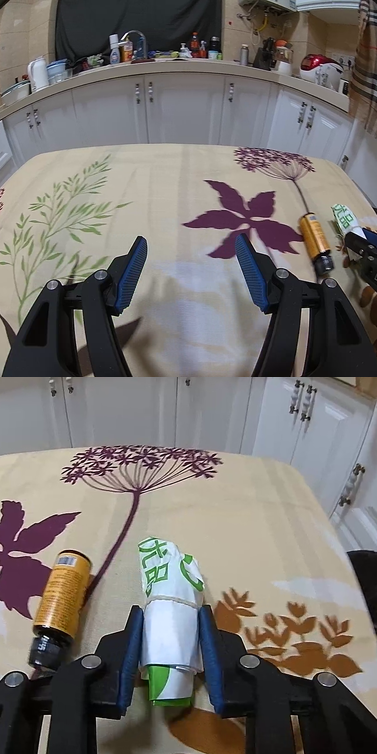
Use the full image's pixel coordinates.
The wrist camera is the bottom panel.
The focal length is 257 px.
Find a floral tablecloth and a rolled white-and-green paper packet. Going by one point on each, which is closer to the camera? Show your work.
Floral tablecloth: pixel (254, 514), depth ≈ 20.6 cm
Rolled white-and-green paper packet: pixel (171, 610), depth ≈ 11.1 cm
Compare the depths: 11.1 < 20.6
Closer to the camera: rolled white-and-green paper packet
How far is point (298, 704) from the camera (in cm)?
6.1
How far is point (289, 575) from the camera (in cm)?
16.3
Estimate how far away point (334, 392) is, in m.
0.467
